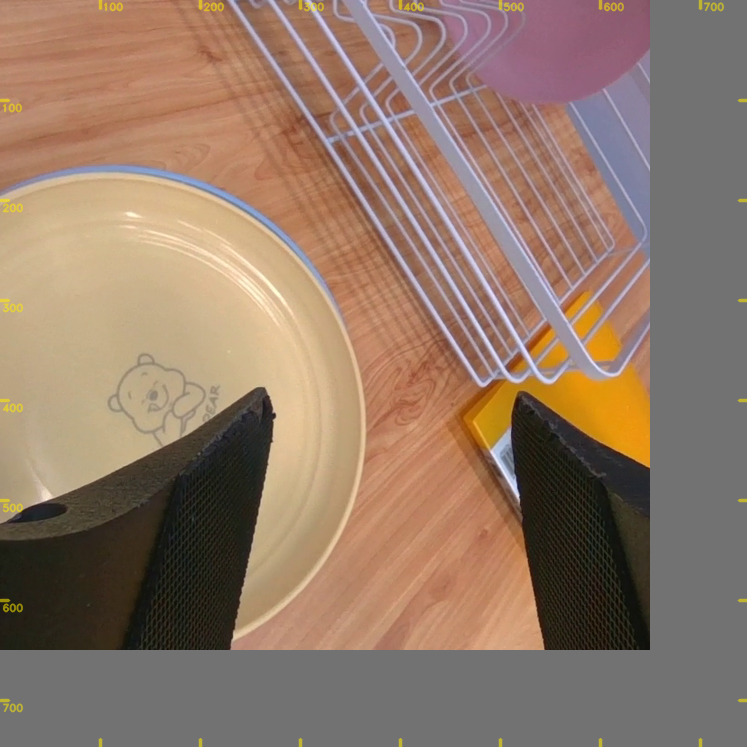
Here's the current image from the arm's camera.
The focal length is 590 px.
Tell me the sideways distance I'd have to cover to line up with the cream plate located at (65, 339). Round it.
0.15 meters to the left.
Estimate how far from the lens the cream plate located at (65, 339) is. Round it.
0.26 meters.
